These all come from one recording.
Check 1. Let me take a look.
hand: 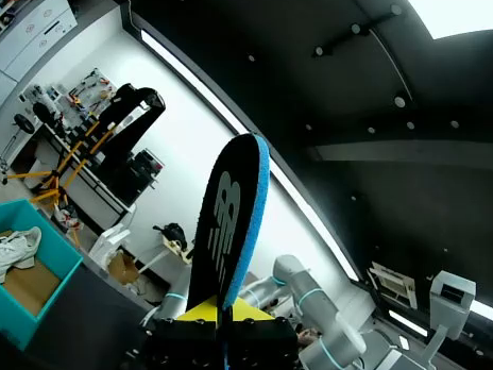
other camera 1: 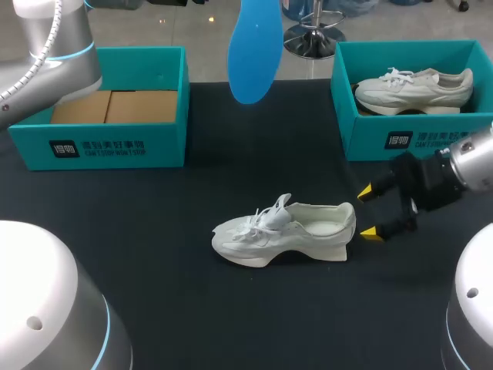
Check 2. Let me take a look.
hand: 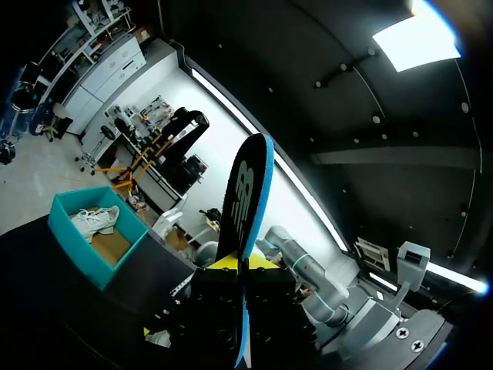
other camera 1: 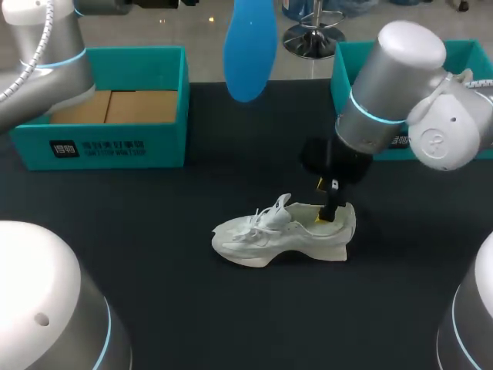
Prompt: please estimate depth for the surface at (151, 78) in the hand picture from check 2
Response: Around 2.40 meters.

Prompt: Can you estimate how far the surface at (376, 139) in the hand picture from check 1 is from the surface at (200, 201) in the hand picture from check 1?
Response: Around 2.42 meters.

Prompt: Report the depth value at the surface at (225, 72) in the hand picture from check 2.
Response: Around 2.62 meters.

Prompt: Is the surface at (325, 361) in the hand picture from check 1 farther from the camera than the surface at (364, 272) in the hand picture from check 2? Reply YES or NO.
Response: NO.

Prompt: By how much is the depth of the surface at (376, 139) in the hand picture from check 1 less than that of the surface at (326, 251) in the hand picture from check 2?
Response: 2.05 meters.

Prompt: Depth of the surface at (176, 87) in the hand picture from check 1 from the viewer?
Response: Around 3.04 meters.

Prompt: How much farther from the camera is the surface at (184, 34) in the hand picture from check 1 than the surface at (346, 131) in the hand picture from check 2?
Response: 0.51 meters.

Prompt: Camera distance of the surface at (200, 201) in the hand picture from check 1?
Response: Around 3.17 meters.

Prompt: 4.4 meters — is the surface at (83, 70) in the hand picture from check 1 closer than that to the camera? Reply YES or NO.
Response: YES.

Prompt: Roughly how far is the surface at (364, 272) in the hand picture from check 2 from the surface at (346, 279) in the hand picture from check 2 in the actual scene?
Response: Around 0.65 meters.

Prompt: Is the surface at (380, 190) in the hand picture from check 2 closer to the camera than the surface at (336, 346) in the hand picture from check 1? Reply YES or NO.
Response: NO.

